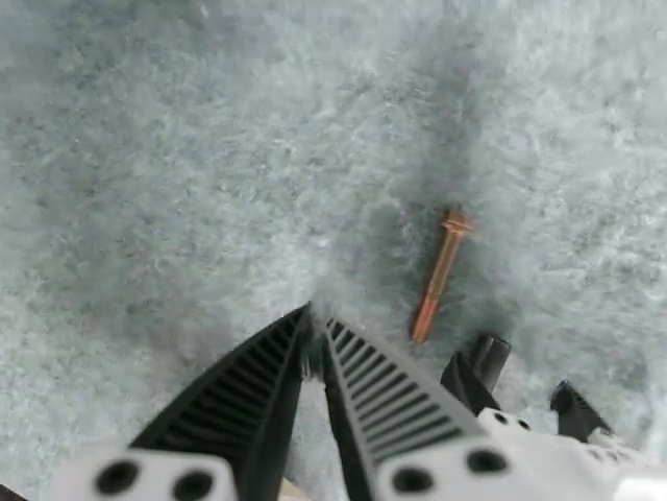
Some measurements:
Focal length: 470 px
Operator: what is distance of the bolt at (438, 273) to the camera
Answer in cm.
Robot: Around 25 cm.
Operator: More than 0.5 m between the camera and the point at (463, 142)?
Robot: No.
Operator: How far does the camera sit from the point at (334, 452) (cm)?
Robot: Around 26 cm.
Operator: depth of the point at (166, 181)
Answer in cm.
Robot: Around 25 cm.
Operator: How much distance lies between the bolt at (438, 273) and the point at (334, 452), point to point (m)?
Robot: Around 0.12 m.
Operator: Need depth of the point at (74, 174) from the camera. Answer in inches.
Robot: Around 10 in.
